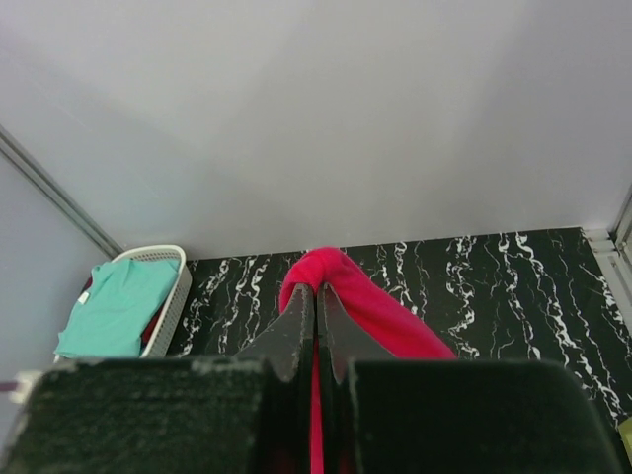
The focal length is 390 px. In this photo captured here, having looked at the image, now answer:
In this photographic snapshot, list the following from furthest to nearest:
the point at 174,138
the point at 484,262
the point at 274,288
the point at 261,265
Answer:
the point at 261,265 > the point at 274,288 > the point at 484,262 > the point at 174,138

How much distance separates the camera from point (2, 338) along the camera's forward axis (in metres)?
0.761

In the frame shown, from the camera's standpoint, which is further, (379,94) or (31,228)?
(31,228)

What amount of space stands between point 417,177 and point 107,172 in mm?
652

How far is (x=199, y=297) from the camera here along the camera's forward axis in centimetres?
95.4

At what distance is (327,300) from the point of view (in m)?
0.120

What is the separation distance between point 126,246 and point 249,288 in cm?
37.7

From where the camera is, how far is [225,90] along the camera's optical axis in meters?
0.652

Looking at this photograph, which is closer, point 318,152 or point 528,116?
point 528,116

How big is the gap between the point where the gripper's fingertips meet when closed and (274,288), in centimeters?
77.5

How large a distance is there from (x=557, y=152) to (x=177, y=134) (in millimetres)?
697

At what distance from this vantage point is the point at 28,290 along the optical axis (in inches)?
32.06

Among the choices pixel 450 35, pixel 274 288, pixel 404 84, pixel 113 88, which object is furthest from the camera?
pixel 274 288

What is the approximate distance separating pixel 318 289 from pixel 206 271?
927 mm

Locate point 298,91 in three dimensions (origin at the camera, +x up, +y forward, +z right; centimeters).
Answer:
(24.9, 64.0, -3.5)

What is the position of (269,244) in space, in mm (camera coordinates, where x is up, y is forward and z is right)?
(-8, 963, -126)

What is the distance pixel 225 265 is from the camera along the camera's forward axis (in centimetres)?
100.7

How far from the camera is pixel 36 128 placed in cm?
75.5

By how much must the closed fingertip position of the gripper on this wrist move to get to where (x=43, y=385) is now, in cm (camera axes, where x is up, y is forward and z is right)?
(0.6, -11.4, -2.4)

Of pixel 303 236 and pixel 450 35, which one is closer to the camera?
pixel 450 35

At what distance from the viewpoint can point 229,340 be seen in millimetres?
91

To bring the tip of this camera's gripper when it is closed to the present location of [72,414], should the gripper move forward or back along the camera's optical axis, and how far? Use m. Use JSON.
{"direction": "back", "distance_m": 0.111}

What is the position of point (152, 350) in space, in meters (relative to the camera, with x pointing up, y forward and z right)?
(-0.225, 0.793, -0.345)

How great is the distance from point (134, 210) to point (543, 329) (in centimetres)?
90.2

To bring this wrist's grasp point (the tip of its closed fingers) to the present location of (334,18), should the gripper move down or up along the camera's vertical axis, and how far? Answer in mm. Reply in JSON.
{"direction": "up", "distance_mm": 338}

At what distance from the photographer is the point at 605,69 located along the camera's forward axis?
564 millimetres

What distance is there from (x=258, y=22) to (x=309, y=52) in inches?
3.38
